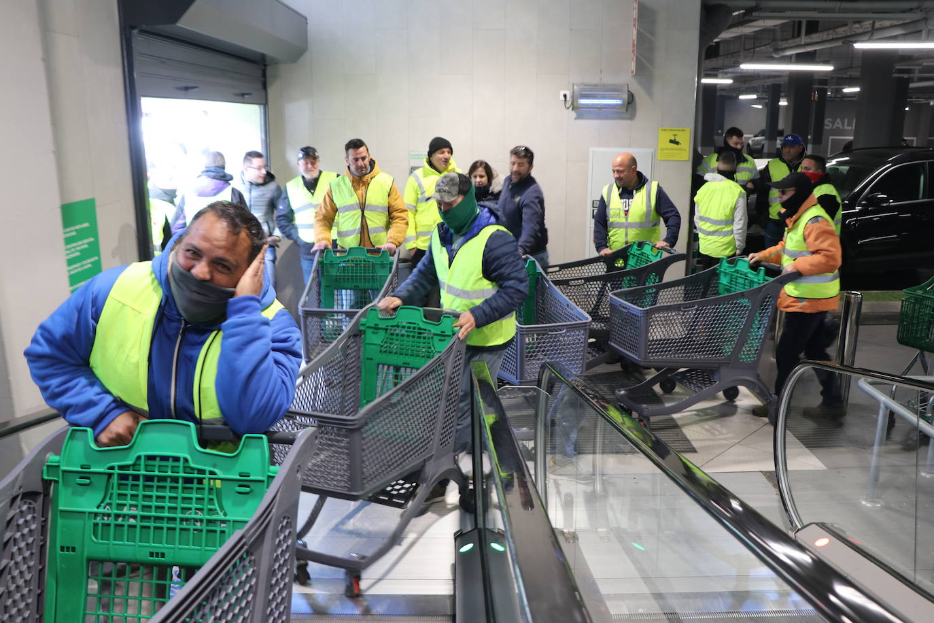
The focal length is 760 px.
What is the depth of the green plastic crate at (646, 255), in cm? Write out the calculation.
Edge pixels: (627, 254), (662, 254)
Physical span ~ 29.2 cm
Span in the image = 662 - 627 = 35 px
Depth = focal length * physical span / span in the image = 760 * 29.2 / 35 = 634.1 cm
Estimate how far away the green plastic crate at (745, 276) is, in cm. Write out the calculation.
Edge pixels: (717, 288), (772, 278)
Physical span ~ 39.4 cm
Span in the image = sqrt((772 - 717)**2 + (288 - 278)**2) = 56 px
Depth = focal length * physical span / span in the image = 760 * 39.4 / 56 = 534.7 cm
